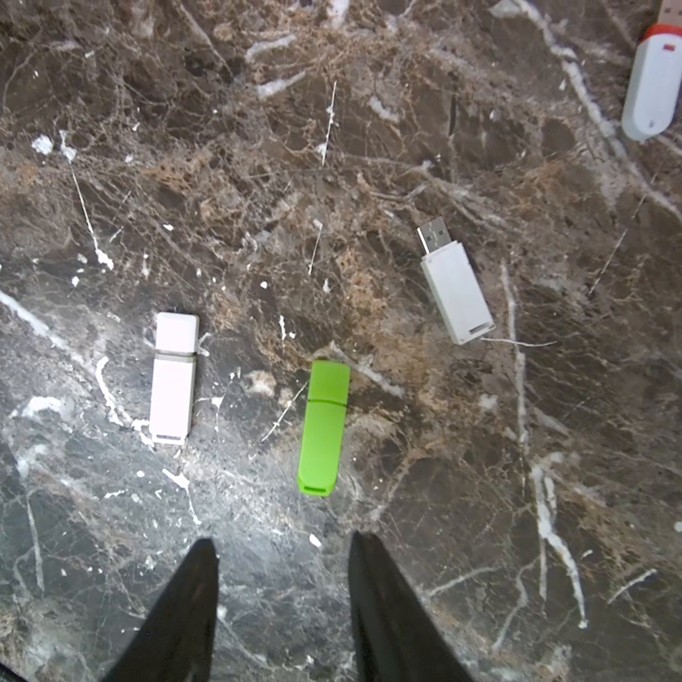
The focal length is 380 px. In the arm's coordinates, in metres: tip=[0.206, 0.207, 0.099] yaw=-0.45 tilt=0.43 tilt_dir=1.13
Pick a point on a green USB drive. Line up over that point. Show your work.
Green USB drive: at (327, 399)
Going straight down, the gripper lands at: (287, 442)
Gap right in the image ≈ 0.018 m
Gap up in the image ≈ 0.022 m
Image right, in the arm's axes = (cos(yaw), sin(yaw)) = (cos(-0.45), sin(-0.45)) = (0.900, -0.435)
Image up, in the arm's axes = (-sin(yaw), cos(yaw)) = (0.435, 0.900)
Move = gap right · image right + gap up · image up = 0.018 · (0.900, -0.435) + 0.022 · (0.435, 0.900) = (0.026, 0.012) m
New position = tip + move = (0.206, 0.207) + (0.026, 0.012) = (0.232, 0.219) m
Length of the move = √(0.026² + 0.012²) = 0.029 m
Lined up already (within 0.02 m)? 0.029 ≥ 0.02, so no
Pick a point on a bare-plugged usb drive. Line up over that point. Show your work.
Bare-plugged usb drive: at (452, 278)
Going straight down, the gripper lands at: (287, 442)
Gap right in the image ≈ 0.073 m
Gap up in the image ≈ 0.074 m
Image right, in the arm's axes = (cos(yaw), sin(yaw)) = (cos(-0.45), sin(-0.45)) = (0.900, -0.435)
Image up, in the arm's axes = (-sin(yaw), cos(yaw)) = (0.435, 0.900)
Move = gap right · image right + gap up · image up = 0.073 · (0.900, -0.435) + 0.074 · (0.435, 0.900) = (0.098, 0.035) m
New position = tip + move = (0.206, 0.207) + (0.098, 0.035) = (0.304, 0.242) m
Length of the move = √(0.098² + 0.035²) = 0.104 m
Lined up already (within 0.02 m)? 0.104 ≥ 0.02, so no
